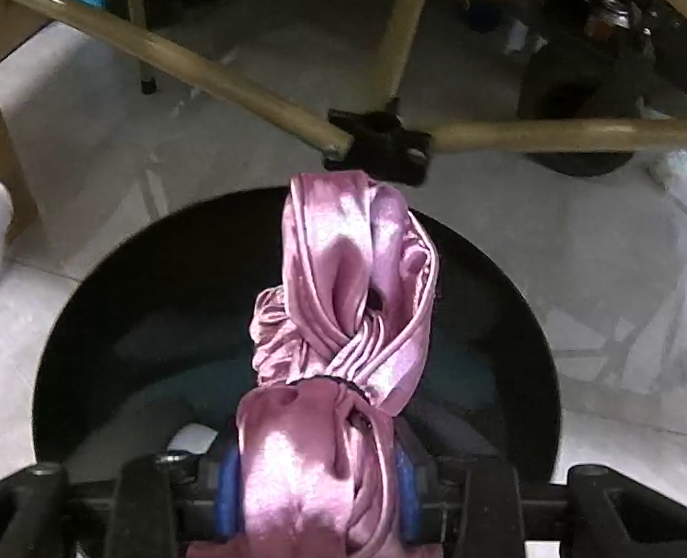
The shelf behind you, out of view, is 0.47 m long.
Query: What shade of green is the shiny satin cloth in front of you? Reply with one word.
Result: Pink
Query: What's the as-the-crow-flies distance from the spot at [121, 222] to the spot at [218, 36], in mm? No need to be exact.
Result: 439
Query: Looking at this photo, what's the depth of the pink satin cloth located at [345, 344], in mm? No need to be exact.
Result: 139
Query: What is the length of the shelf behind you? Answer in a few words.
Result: 0.47 m
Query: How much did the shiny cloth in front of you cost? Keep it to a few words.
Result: Can't tell from the photo
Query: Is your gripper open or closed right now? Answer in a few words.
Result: Partly open, around the cloth
